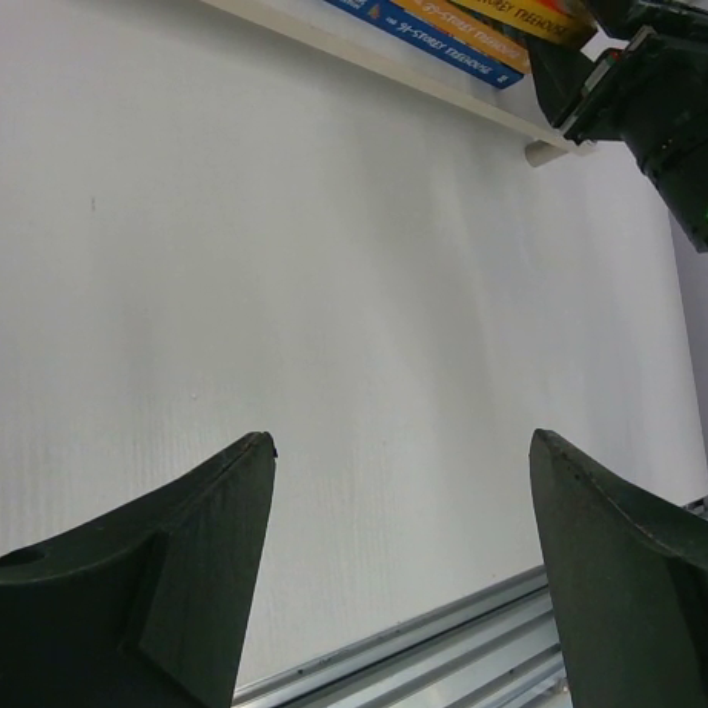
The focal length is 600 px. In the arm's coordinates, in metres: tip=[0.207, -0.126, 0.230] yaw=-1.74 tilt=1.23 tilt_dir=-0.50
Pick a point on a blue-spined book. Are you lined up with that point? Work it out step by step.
Blue-spined book: pixel (424, 34)
Going straight down, the gripper lands at: (120, 480)
Offset right in the image ≈ 0.137 m
Offset up in the image ≈ 0.295 m
Image right, in the arm's axes = (cos(yaw), sin(yaw)) = (cos(-1.74), sin(-1.74)) = (-0.168, -0.986)
Image up, in the arm's axes = (-sin(yaw), cos(yaw)) = (0.986, -0.168)
Move = offset right × image right + offset up × image up = 0.137 × (-0.168, -0.986) + 0.295 × (0.986, -0.168) = (0.268, -0.185) m
New position = tip + move = (0.207, -0.126) + (0.268, -0.185) = (0.475, -0.311) m
Length of the move = √(0.268² + (-0.185)²) = 0.326 m
Lined up (within 0.02 m)? 0.326 ≥ 0.02, so no
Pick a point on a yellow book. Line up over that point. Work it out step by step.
Yellow book: pixel (486, 45)
Going straight down, the gripper lands at: (120, 480)
Offset right in the image ≈ 0.181 m
Offset up in the image ≈ 0.301 m
Image right, in the arm's axes = (cos(yaw), sin(yaw)) = (cos(-1.74), sin(-1.74)) = (-0.168, -0.986)
Image up, in the arm's axes = (-sin(yaw), cos(yaw)) = (0.986, -0.168)
Move = offset right × image right + offset up × image up = 0.181 × (-0.168, -0.986) + 0.301 × (0.986, -0.168) = (0.266, -0.229) m
New position = tip + move = (0.207, -0.126) + (0.266, -0.229) = (0.473, -0.355) m
Length of the move = √(0.266² + (-0.229)²) = 0.351 m
Already lined up (within 0.02 m)? 0.351 ≥ 0.02, so no
